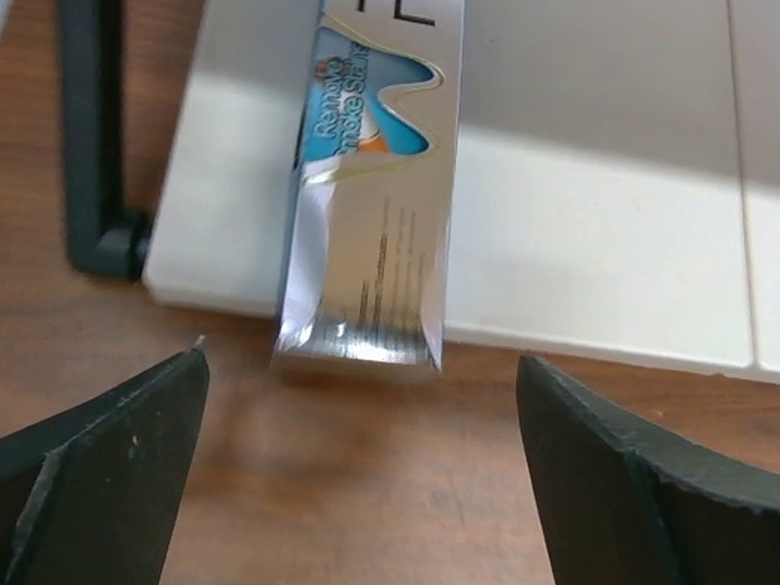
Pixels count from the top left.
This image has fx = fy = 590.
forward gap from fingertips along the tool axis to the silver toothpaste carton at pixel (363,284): 24 millimetres
